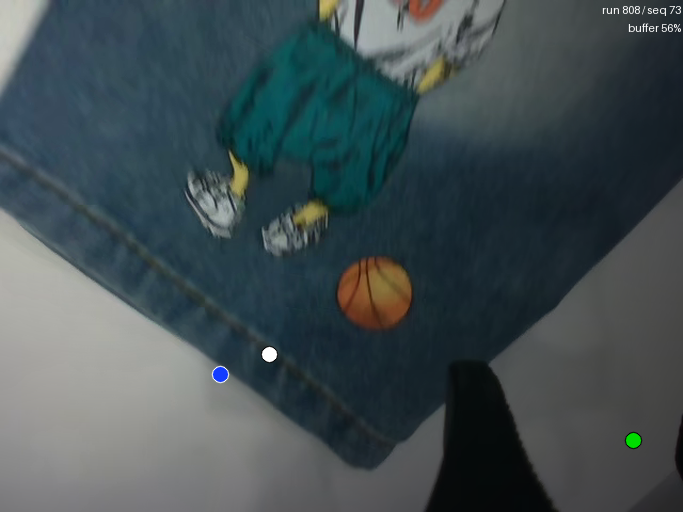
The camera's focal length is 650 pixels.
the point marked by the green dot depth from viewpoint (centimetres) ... 26
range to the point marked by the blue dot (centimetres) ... 25
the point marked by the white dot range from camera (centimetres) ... 25
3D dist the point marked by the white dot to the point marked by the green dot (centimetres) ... 15
